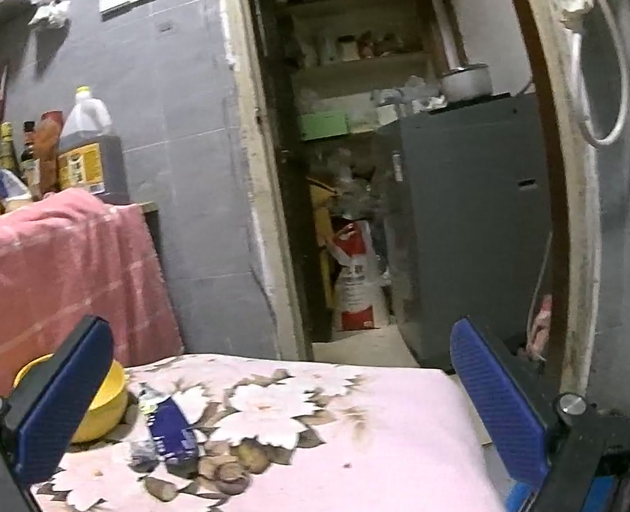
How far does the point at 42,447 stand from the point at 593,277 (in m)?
1.000

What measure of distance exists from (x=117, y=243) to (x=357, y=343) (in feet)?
4.048

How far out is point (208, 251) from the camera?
0.801 meters

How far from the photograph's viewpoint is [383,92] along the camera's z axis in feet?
6.482

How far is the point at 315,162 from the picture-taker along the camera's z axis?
188.5cm

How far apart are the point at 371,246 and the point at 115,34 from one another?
132.5 centimetres

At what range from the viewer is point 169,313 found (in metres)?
0.741

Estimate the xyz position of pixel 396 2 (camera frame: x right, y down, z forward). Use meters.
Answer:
(0.474, -1.340, 1.783)

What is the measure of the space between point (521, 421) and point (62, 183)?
0.789 meters

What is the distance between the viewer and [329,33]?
185.8 cm

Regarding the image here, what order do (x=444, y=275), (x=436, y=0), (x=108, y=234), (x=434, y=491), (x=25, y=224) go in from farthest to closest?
(x=436, y=0) > (x=444, y=275) > (x=108, y=234) > (x=25, y=224) > (x=434, y=491)

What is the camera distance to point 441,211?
3.658 feet

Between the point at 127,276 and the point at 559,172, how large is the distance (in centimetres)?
94.4

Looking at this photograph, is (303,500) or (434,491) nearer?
(434,491)

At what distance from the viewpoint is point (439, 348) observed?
1.237 metres

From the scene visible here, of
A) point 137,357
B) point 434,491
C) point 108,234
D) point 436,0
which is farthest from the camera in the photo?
point 436,0

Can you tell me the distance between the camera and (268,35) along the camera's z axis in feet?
4.796

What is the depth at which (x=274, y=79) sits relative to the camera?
1.506m

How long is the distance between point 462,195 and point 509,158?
0.655ft

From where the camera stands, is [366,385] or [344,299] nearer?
[366,385]

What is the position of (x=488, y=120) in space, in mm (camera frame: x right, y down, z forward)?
(534, -391, 1062)

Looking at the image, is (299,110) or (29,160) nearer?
(29,160)

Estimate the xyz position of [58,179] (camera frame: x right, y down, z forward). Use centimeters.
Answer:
(-50.0, -13.8, 64.4)
